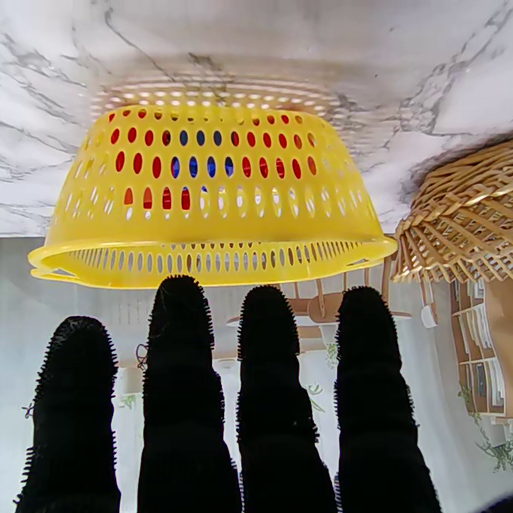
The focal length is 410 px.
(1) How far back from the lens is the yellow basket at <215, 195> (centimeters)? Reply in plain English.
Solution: The yellow basket at <215, 195> appears at a camera distance of 15.5 cm.
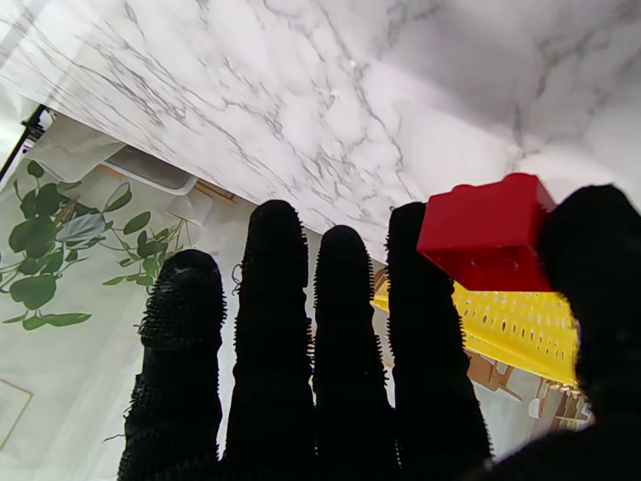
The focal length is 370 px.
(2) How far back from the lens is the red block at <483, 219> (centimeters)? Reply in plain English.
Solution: The red block at <483, 219> appears at a camera distance of 8.5 cm.
